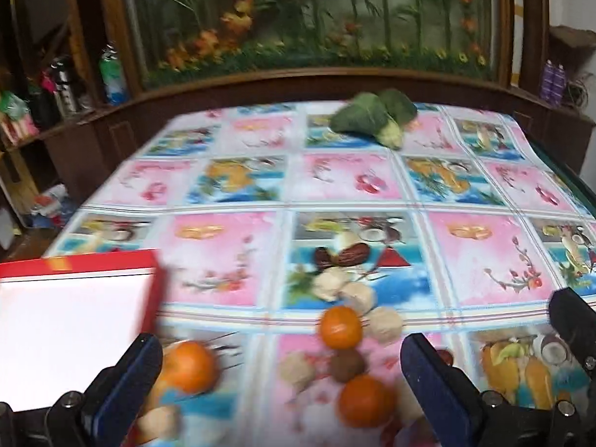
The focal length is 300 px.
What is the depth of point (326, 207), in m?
0.33
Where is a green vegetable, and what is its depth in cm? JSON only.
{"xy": [396, 102], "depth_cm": 41.6}
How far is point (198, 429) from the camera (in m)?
0.16
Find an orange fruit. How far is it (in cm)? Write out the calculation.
Pixel: (339, 328)
Edge pixels: (317, 327), (362, 327)
Apparent size = 362 − 317 = 45 px
Physical size ≈ 2.9 cm
Depth = focal length × physical size / apparent size = 300 × 2.9 / 45 = 19.3 cm
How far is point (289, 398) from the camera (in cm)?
17.7
